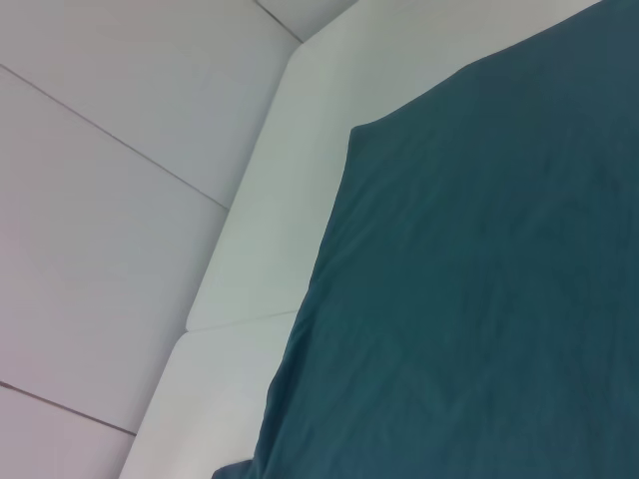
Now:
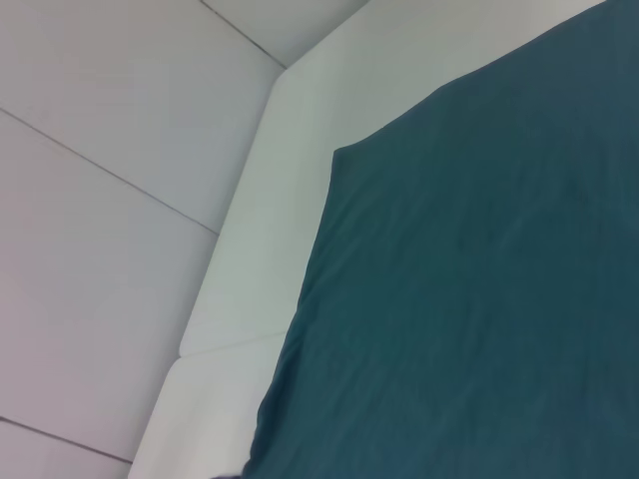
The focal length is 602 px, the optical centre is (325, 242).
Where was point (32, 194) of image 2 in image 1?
[41, 161]
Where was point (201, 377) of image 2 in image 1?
[207, 353]
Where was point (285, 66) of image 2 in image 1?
[301, 40]
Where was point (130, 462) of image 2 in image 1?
[133, 434]
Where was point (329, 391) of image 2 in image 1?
[340, 374]
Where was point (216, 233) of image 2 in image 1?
[226, 209]
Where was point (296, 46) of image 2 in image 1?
[312, 19]
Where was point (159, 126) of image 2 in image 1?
[171, 97]
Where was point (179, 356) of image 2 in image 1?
[185, 331]
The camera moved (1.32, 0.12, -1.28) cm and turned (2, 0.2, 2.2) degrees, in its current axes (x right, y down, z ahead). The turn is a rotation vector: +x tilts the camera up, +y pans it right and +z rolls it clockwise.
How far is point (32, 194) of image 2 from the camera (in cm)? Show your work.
Same point in image 1: (41, 161)
Lens distortion: small
Without the rotation = (41, 161) rotated by (-2, -0.2, -2.2) degrees = (37, 193)
Parallax in x = 37 - 32 = 5 px, too small to triangulate
Estimated depth ~ 87.2 cm
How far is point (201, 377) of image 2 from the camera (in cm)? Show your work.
Same point in image 1: (207, 353)
Lens distortion: small
Without the rotation = (207, 353) rotated by (-2, -0.2, -2.2) degrees = (209, 379)
Parallax in x = 209 - 201 = 8 px, too small to triangulate
Estimated depth ~ 81.0 cm
